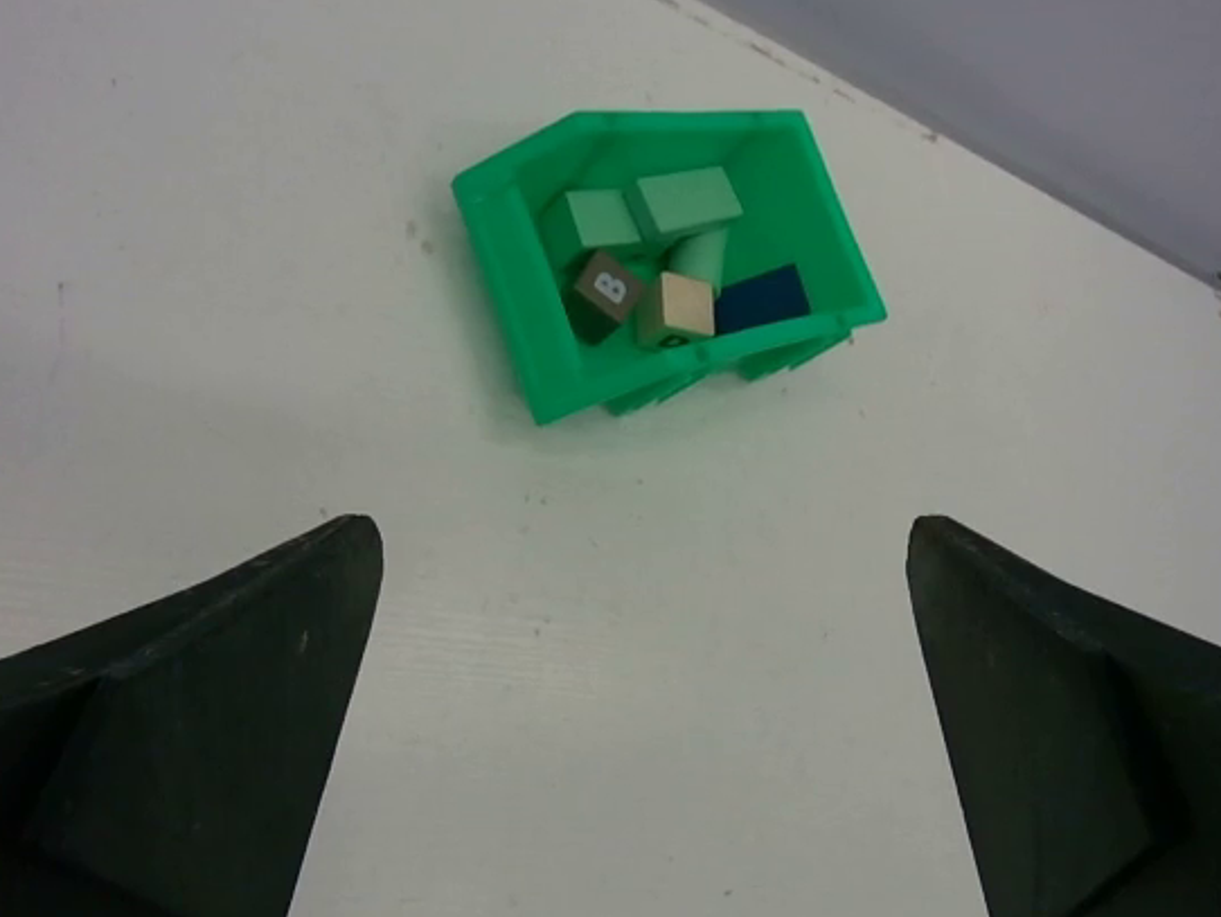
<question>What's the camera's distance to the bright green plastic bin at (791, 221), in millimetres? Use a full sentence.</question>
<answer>From the viewpoint of this photo, the bright green plastic bin at (791, 221) is 459 mm away.</answer>
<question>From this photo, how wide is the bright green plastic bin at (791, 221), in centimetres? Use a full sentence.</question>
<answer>The width of the bright green plastic bin at (791, 221) is 12.3 cm.</answer>
